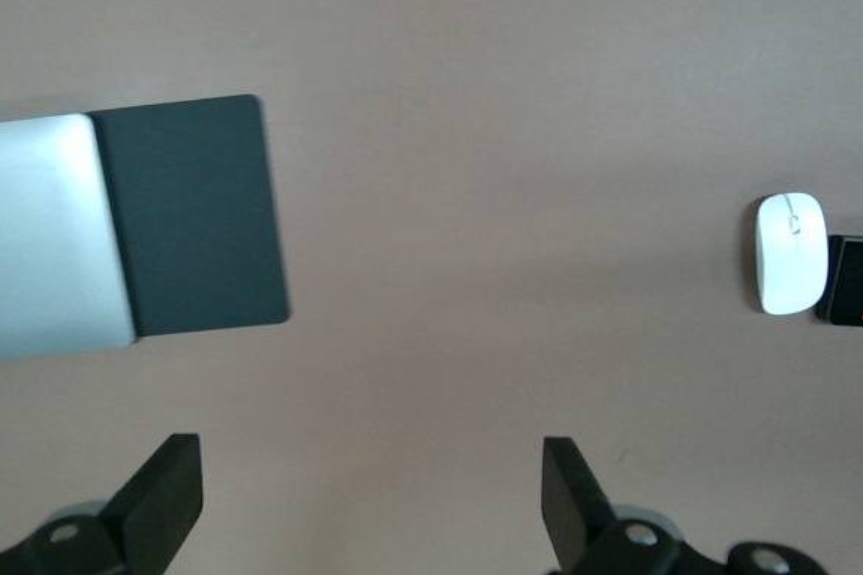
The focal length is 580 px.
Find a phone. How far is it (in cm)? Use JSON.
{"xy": [856, 280], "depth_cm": 52.9}
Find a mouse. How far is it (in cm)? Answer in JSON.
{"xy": [788, 253], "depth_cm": 51.1}
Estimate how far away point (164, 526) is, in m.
0.13
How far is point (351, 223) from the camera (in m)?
0.52
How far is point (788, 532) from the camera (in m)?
0.59
